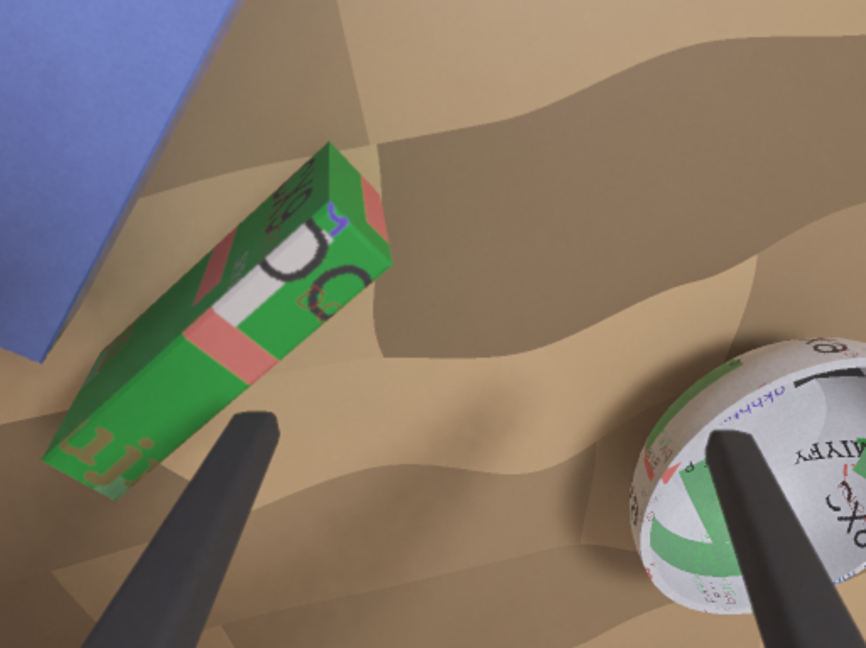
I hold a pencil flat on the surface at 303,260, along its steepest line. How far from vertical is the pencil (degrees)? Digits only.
90
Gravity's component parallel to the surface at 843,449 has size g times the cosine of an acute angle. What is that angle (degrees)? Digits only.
49
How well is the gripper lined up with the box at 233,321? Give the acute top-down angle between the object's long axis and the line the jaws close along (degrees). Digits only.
40
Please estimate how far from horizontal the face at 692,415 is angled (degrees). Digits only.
83
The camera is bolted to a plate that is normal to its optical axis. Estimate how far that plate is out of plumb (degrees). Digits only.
61
